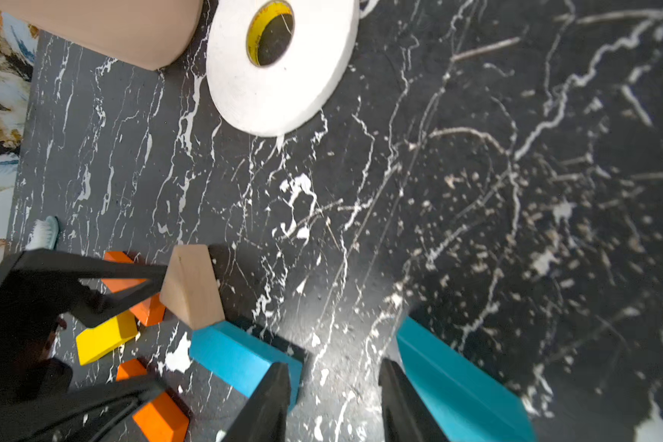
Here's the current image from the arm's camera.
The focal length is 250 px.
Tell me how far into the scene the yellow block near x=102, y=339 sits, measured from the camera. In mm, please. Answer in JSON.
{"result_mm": 249}
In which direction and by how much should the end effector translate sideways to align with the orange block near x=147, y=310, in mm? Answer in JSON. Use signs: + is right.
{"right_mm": -162}
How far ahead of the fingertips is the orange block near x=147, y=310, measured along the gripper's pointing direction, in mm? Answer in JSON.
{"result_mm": 101}
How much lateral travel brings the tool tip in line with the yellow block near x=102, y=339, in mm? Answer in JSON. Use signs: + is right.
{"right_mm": -230}
